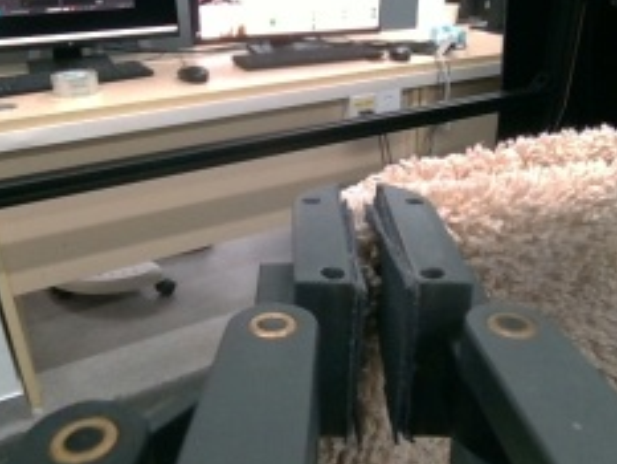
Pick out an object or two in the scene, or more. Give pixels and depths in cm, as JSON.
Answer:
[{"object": "towel", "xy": [586, 229], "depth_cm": 13.8}]

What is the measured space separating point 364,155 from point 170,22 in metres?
0.664

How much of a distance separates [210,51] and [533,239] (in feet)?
5.663

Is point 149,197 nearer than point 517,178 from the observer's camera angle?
No

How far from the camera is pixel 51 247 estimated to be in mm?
1308

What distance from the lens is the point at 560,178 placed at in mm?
138

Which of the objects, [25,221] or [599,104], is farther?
[599,104]

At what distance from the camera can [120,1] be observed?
1.499 metres

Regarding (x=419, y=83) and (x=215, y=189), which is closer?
(x=215, y=189)

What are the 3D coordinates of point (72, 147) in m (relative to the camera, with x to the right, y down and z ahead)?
(-0.501, -0.181, 1.203)

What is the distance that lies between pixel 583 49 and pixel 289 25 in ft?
2.679

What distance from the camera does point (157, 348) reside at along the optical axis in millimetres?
1629

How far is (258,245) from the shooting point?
2150mm

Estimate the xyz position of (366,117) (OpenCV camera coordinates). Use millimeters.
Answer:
(122, -241, 1205)

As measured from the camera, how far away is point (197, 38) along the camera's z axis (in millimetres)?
1598

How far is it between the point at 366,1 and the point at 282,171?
0.675m

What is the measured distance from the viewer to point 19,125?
3.729 ft

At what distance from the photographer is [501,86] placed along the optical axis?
1.435 metres
